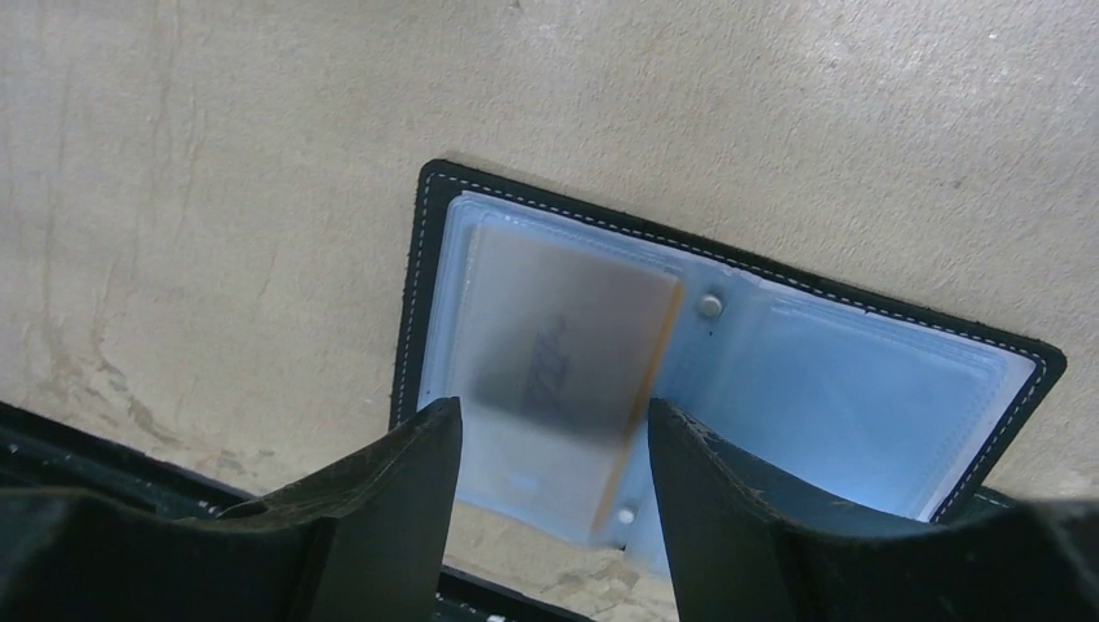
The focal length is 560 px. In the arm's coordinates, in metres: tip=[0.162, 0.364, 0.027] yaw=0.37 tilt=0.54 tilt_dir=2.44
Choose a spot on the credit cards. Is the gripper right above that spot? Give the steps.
Credit cards: at (572, 338)
Going straight down, the gripper lands at: (564, 397)
Gap right in the image: about 0.002 m
Gap up in the image: about 0.019 m
Image right, in the arm's axes = (cos(yaw), sin(yaw)) = (cos(0.37), sin(0.37)) = (0.932, 0.362)
Image up, in the arm's axes = (-sin(yaw), cos(yaw)) = (-0.362, 0.932)
Move = gap right * image right + gap up * image up = 0.002 * (0.932, 0.362) + 0.019 * (-0.362, 0.932) = (-0.005, 0.018) m
New position = tip + move = (0.162, 0.364) + (-0.005, 0.018) = (0.157, 0.382) m
Distance to move = sqrt((-0.005)^2 + 0.018^2) = 0.019 m
Lined up (within 0.02 m)? 0.019 < 0.02, so yes
